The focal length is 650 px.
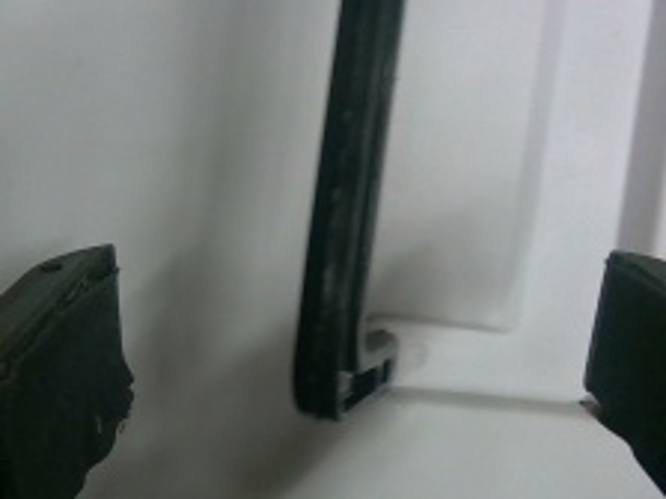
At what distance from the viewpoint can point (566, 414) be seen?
5.43 inches

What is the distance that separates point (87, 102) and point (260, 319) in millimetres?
51

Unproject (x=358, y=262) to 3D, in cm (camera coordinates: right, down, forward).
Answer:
(0.3, 0.2, 8.3)

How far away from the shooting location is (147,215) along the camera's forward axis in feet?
0.390

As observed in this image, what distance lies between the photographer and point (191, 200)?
12.0 centimetres

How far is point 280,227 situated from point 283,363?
0.087 feet

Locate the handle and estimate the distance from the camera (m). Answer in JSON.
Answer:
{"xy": [352, 179], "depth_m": 0.082}

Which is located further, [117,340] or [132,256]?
[132,256]

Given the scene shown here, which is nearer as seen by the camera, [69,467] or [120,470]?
[69,467]

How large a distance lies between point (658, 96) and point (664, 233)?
0.096ft

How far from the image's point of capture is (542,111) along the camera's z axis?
0.453 feet

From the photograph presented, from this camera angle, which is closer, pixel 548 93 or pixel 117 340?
pixel 117 340

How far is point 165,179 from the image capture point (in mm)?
119

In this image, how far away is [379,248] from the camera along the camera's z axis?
13.1cm

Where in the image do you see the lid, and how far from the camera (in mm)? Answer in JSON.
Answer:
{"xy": [114, 102], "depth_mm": 117}

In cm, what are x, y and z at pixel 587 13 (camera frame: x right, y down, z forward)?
(5.3, -5.0, 14.0)

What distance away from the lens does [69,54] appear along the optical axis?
0.115 metres

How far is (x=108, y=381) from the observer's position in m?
0.089
